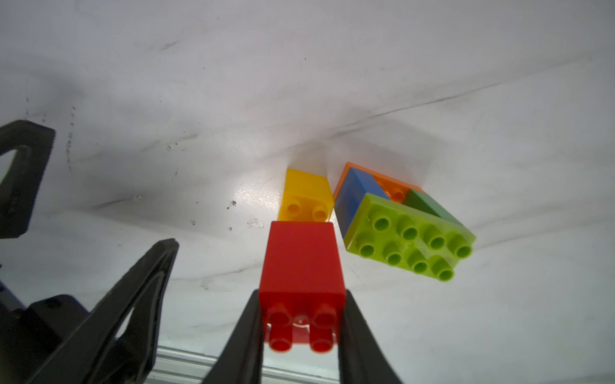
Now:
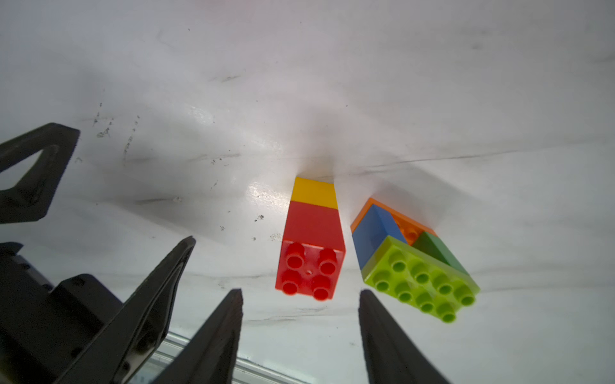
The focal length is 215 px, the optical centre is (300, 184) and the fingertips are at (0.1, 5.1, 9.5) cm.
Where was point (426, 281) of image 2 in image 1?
[414, 236]
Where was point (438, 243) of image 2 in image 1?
[427, 198]
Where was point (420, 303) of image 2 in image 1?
[412, 263]
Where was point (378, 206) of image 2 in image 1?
[357, 169]
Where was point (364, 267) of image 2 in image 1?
[346, 234]
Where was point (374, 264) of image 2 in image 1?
[355, 227]
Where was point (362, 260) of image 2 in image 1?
[343, 228]
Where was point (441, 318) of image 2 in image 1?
[438, 277]
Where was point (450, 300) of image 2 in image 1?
[445, 255]
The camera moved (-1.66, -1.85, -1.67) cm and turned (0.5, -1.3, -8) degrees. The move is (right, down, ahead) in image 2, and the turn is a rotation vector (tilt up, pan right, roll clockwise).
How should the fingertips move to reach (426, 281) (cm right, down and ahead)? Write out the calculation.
Match in image 1: (414, 236)
Lens distortion: small, but non-square pixels can throw off triangulation
Depth by eye ≈ 12.5 cm
Right of the camera ≈ 7.3 cm
Down from the camera ≈ 5.3 cm
From the fingertips = (right, down, depth) - fingertips = (7.3, 5.3, 12.5) - (0.1, 5.1, 9.5) = (7.2, 0.2, 3.0) cm
Between the fingers? no
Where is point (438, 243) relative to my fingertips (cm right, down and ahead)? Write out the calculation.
Match in image 1: (427, 198)
Lens distortion: small, but non-square pixels can throw off triangulation
Depth by eye ≈ 16.1 cm
Right of the camera ≈ 10.4 cm
Down from the camera ≈ 4.1 cm
From the fingertips = (right, down, depth) - fingertips = (10.4, 4.1, 16.1) - (0.1, 5.1, 9.5) = (10.3, -1.0, 6.6) cm
Between the fingers? no
